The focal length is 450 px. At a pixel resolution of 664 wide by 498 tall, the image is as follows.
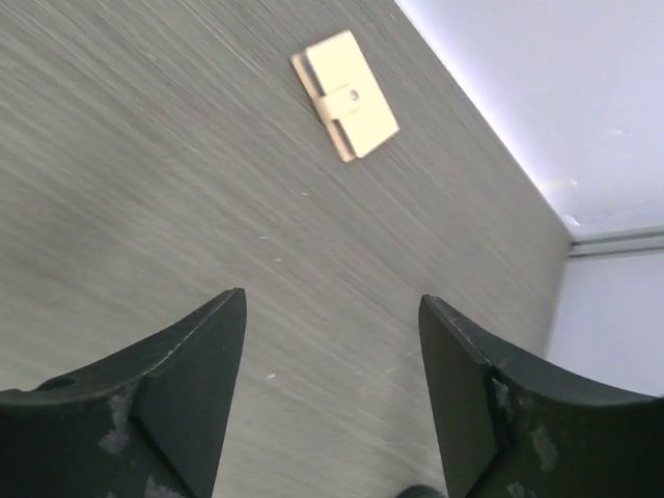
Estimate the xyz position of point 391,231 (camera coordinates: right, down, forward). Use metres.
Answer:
(0.060, -0.017, 0.451)

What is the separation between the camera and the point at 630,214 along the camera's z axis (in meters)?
0.624

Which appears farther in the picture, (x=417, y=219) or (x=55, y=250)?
(x=417, y=219)

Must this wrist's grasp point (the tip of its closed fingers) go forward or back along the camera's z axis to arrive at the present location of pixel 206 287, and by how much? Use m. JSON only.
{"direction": "forward", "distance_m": 0.178}

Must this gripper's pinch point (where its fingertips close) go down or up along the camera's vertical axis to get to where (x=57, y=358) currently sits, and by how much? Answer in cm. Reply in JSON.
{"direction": "down", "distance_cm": 4.8}

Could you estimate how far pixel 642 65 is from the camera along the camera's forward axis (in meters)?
0.454

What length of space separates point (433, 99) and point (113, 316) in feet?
1.337

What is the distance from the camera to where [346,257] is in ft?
1.347

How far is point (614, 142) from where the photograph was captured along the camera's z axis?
542 mm

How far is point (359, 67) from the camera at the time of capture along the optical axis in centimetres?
42.5

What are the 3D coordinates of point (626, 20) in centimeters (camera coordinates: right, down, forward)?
(28.4, -22.1, 42.7)

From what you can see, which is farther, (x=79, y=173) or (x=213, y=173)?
(x=213, y=173)

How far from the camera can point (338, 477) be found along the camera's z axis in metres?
0.377

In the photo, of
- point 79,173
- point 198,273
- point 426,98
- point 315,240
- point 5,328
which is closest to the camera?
point 5,328

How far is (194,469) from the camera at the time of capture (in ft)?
0.314

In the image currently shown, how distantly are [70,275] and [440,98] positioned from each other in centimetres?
43.0

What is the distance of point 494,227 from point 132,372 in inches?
21.38

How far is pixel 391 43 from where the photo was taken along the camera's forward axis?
19.13 inches

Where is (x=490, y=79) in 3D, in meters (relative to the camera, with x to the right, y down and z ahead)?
(0.193, -0.207, 0.543)

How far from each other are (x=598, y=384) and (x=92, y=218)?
293 millimetres

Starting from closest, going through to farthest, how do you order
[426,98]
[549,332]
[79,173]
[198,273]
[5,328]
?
[5,328], [79,173], [198,273], [426,98], [549,332]

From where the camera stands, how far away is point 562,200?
656mm

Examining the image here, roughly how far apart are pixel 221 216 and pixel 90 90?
0.119 m

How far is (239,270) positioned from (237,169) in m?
0.080

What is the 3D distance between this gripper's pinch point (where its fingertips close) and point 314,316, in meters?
0.237

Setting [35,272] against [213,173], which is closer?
[35,272]

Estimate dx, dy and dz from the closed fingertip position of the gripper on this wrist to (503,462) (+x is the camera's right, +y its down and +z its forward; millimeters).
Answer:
(29, 16, -79)
